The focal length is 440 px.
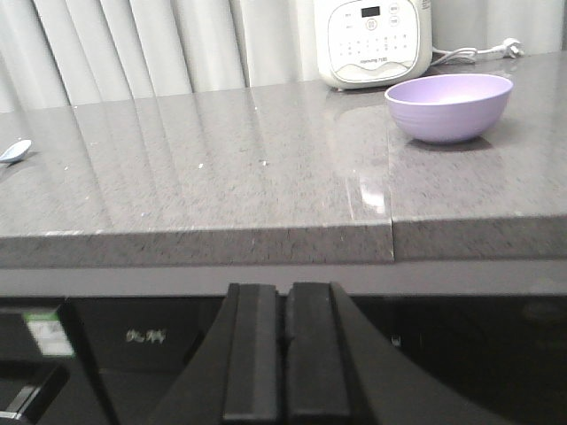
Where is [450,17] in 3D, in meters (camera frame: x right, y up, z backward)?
(0.329, 0.356, -0.873)

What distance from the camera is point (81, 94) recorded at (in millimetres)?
1104

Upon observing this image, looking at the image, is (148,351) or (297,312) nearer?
(297,312)

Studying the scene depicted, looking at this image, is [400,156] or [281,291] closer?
[281,291]

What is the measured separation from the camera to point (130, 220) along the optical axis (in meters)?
0.450

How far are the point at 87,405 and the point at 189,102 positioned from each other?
605mm

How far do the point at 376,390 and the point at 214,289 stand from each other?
400 mm

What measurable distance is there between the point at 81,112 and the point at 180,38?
0.931 ft

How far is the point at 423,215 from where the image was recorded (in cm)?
36.8

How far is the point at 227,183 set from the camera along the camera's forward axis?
50.0cm

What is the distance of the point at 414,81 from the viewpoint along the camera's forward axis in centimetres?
55.8

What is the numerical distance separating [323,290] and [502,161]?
1.300ft

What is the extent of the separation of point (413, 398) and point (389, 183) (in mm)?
377

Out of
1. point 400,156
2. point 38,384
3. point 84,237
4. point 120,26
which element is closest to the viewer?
point 84,237

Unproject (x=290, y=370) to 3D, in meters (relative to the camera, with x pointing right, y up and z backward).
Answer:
(0.001, -0.033, -0.083)

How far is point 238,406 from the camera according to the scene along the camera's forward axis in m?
0.072

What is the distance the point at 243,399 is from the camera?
7.3cm

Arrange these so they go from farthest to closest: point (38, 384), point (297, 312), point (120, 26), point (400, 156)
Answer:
point (120, 26), point (38, 384), point (400, 156), point (297, 312)

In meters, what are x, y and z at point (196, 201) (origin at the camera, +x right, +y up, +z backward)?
(-0.093, -0.004, -0.468)

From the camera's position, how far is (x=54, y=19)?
3.381 feet

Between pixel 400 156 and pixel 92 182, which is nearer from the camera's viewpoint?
pixel 400 156

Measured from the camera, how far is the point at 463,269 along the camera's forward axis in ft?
1.284

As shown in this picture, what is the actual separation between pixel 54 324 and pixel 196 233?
0.776 ft
